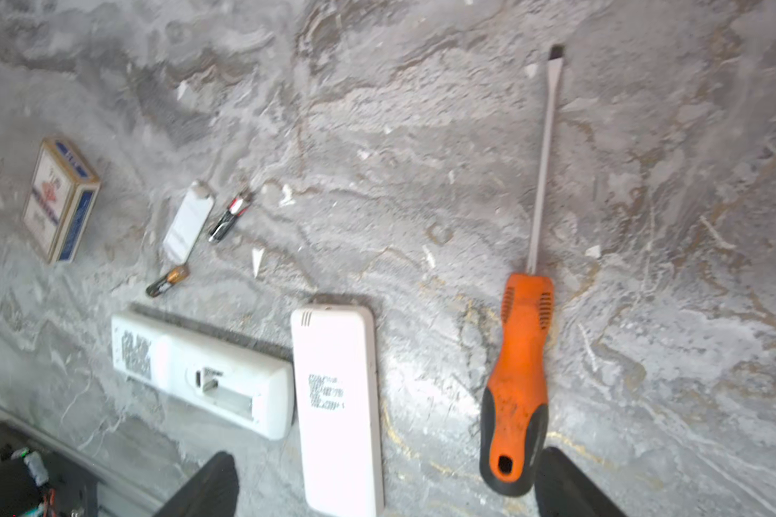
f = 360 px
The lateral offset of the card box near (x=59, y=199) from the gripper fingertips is 276 millimetres to the left.
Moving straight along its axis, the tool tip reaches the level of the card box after 242 millimetres.
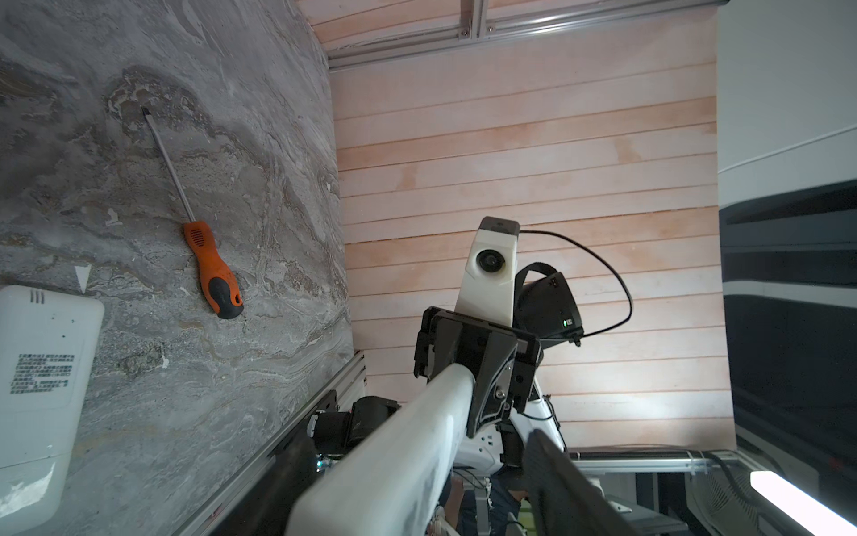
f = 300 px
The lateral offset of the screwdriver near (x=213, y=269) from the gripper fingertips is 210 millimetres to the left.
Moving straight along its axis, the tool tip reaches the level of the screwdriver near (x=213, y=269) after 224 millimetres.
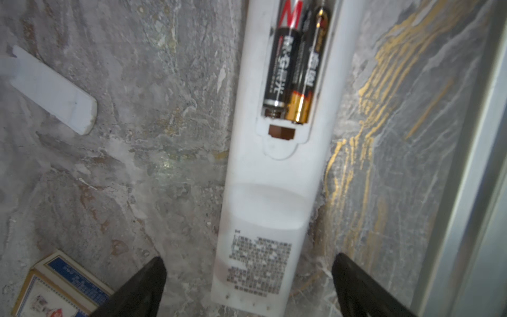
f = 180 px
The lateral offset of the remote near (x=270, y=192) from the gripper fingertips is 12 millimetres to the right.
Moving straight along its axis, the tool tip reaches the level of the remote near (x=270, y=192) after 13 millimetres.
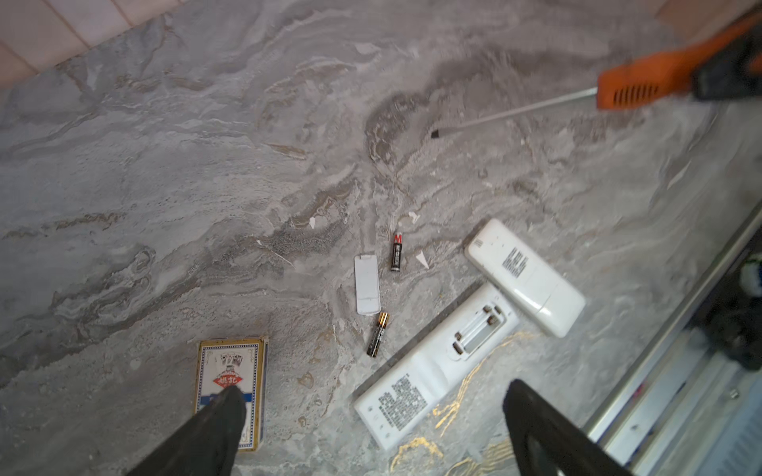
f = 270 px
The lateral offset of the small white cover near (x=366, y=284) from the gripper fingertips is 4 millimetres to the left.
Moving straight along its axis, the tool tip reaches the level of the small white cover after 181 millimetres.
